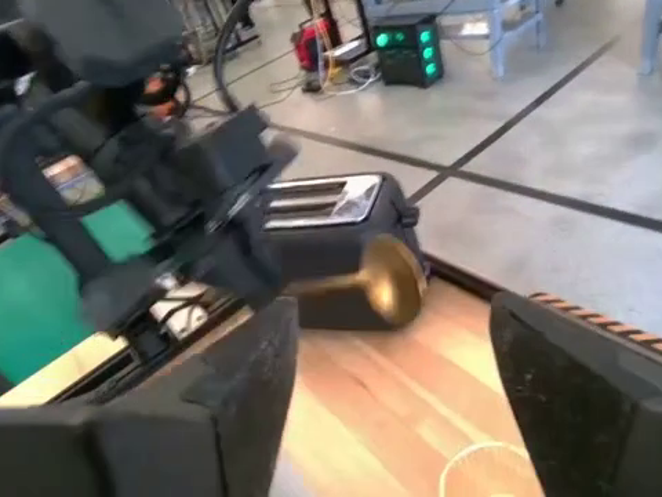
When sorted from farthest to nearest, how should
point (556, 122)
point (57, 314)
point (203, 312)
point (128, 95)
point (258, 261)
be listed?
1. point (556, 122)
2. point (57, 314)
3. point (203, 312)
4. point (258, 261)
5. point (128, 95)

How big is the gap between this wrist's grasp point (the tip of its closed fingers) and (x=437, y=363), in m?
0.462

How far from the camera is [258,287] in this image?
0.318 metres

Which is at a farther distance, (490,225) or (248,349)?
(490,225)

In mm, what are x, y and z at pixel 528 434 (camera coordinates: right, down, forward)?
(39, 36, 86)

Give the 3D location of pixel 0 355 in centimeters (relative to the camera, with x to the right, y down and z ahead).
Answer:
(-126.6, 41.0, 174.3)

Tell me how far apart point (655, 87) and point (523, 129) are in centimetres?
79.4

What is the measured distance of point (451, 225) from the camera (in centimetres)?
211.0

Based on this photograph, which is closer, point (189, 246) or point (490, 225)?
point (189, 246)

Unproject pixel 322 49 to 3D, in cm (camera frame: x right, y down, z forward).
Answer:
(-8.9, -207.0, 462.2)

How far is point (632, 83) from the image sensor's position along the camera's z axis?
2.645 meters

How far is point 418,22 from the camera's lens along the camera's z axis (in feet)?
11.096

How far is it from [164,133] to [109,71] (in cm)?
6.1

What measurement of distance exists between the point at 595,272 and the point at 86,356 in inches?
65.05

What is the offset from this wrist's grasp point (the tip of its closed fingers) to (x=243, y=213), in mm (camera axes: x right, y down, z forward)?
(-72, -41, 188)

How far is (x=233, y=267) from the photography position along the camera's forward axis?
0.304m

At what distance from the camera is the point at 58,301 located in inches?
70.17

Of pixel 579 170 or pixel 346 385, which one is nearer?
pixel 346 385

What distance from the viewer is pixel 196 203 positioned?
283 millimetres

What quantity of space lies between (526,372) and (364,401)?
0.472 meters

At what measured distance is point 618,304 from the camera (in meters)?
1.493

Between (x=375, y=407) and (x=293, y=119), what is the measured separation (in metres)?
3.755

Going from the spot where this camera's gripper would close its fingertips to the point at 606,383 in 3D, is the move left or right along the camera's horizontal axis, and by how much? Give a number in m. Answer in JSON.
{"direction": "right", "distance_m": 0.027}

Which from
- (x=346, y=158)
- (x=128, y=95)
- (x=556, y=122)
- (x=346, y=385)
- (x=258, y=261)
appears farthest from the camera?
(x=346, y=158)

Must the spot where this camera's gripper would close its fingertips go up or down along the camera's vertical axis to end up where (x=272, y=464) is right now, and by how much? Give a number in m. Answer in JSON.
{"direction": "down", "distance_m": 0.024}

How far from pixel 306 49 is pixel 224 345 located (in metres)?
5.219

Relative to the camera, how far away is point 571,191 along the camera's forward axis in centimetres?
204.0
